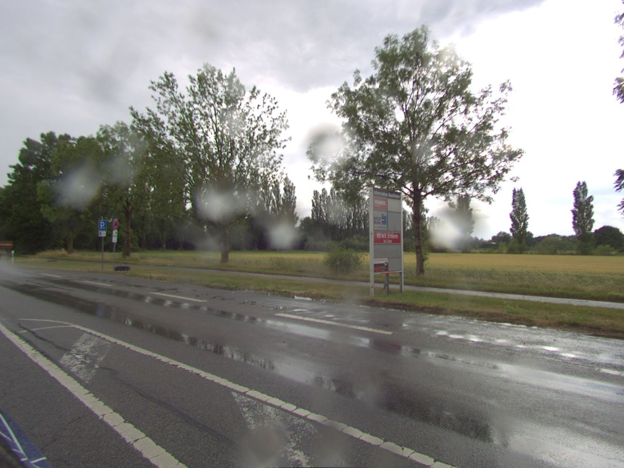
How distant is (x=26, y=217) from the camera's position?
4765cm

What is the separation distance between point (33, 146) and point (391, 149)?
41.5 m

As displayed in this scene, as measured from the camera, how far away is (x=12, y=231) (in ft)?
168

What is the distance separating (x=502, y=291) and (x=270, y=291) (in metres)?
8.60

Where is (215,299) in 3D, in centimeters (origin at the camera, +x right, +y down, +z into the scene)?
(-274, 182, 1115)

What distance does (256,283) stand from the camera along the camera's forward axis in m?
16.1

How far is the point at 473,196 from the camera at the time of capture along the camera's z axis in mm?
19273

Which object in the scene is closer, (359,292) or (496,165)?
(359,292)

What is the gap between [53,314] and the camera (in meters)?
8.02

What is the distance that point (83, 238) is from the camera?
251ft

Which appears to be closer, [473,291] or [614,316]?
[614,316]

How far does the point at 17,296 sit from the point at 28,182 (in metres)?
39.2

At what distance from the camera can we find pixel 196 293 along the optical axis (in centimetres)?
1255

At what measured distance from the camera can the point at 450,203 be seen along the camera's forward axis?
21423 millimetres

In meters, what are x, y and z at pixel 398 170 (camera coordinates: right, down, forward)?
(3.57, -2.54, 15.99)

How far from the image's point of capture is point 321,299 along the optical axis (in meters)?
12.5

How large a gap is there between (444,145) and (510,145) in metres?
2.73

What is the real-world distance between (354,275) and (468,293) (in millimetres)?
7284

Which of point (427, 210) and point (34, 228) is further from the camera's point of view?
point (34, 228)

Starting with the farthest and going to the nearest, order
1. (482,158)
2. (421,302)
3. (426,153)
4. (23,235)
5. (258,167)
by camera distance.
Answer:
(23,235), (258,167), (426,153), (482,158), (421,302)

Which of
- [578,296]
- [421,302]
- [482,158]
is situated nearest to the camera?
[421,302]

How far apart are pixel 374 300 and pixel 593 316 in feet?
17.0

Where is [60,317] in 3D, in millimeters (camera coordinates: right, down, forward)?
(-4971, 1610, 7753)
